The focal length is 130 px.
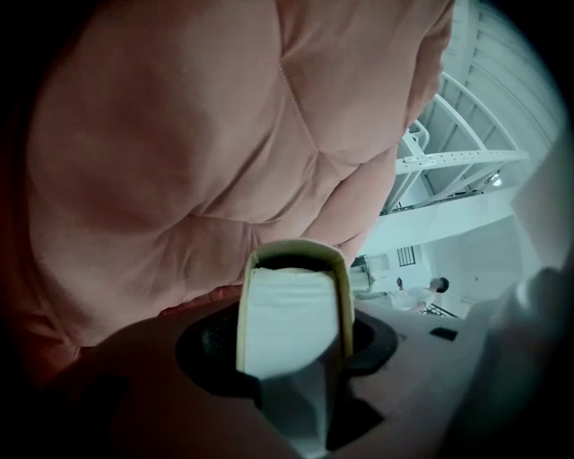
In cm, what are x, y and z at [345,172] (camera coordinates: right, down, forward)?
(10.6, -10.2, 22.4)

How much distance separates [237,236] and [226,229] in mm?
19

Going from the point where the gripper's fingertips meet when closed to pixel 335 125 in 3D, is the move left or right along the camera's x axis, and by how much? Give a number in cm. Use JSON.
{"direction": "right", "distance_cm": 4.5}

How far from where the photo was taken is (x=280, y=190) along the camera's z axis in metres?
0.16

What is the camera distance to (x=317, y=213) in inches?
10.36

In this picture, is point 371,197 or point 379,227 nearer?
point 371,197

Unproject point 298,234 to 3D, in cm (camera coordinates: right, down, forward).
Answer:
(2.2, 1.2, 27.5)

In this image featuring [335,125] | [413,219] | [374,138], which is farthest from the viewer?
[413,219]

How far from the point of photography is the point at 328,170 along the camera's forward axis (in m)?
0.19

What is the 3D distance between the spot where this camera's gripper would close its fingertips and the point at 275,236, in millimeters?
127

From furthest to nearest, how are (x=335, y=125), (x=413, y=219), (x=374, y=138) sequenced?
(x=413, y=219)
(x=374, y=138)
(x=335, y=125)

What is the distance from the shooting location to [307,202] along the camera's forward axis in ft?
0.69

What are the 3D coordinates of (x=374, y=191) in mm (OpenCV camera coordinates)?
(197, -85, 271)

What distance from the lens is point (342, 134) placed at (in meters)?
0.14

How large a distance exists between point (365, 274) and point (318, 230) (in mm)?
2539

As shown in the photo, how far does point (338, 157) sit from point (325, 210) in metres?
0.12

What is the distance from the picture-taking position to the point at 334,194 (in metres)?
0.27

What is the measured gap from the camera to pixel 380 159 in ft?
0.79

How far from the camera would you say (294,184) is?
0.17 metres

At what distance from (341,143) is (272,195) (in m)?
0.11

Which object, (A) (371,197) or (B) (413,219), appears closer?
(A) (371,197)

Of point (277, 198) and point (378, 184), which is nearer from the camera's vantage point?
point (277, 198)

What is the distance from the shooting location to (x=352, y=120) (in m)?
0.12

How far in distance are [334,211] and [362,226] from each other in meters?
0.09

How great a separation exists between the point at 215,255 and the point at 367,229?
0.33 meters

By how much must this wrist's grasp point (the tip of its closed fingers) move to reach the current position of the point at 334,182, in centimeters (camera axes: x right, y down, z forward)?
(7.5, -13.6, 11.7)
